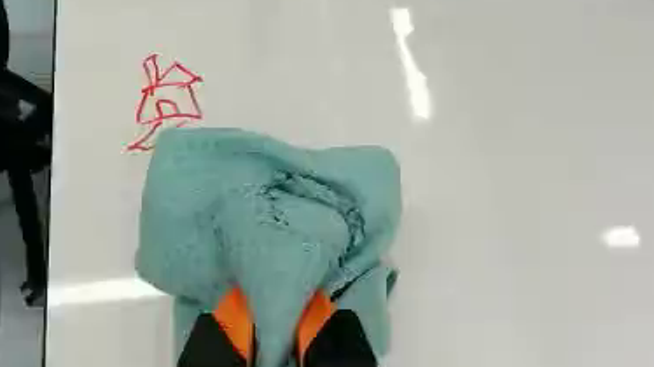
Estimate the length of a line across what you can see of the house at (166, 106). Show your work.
Physical size ≈ 4.4 cm
Endpoints: (140, 101), (202, 113)
Size in the image = √((202 − 140)² + (113 − 101)²) = 63 px
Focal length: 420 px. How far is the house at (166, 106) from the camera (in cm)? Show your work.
Depth = focal length × physical size ÷ size in the image = 420 × 4.4 ÷ 63 = 29.3 cm
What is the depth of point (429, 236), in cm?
26.6
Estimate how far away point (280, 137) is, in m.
0.286
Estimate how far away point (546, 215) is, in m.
0.272
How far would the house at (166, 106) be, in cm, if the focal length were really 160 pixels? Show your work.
Depth = focal length × physical size ÷ size in the image = 160 × 4.4 ÷ 63 = 11.2 cm
